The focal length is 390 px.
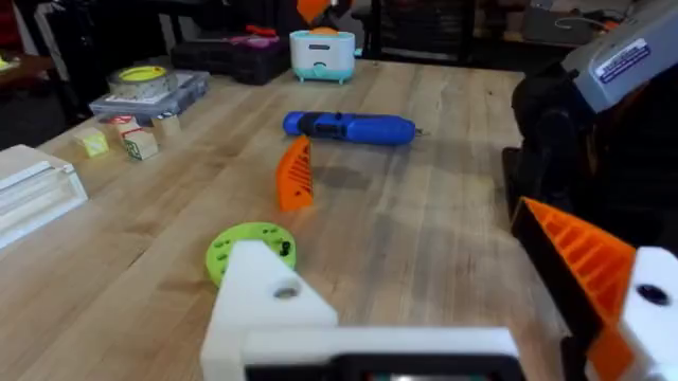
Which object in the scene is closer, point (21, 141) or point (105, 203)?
point (105, 203)

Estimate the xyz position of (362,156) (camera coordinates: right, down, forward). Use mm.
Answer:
(40, -57, 573)

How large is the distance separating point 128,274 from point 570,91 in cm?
47.9

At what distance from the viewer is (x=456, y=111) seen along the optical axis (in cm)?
70.0

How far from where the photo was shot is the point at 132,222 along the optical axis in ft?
1.478

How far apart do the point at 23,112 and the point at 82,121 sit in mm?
818

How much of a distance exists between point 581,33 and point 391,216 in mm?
1812

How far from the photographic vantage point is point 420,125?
656 millimetres

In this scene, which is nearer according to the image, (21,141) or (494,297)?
(494,297)

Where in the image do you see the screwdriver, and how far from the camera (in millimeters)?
(350, 128), 578 millimeters

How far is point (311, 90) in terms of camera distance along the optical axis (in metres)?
0.792

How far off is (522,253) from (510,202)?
0.273ft

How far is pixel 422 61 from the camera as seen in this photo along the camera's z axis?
67.67 inches

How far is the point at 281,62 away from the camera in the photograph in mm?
859

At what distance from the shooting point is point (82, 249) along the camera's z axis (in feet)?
1.361

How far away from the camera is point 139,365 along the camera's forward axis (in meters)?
0.307

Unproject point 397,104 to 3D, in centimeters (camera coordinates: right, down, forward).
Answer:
(11.7, -17.0, 72.8)

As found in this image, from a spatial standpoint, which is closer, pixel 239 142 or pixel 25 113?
pixel 239 142
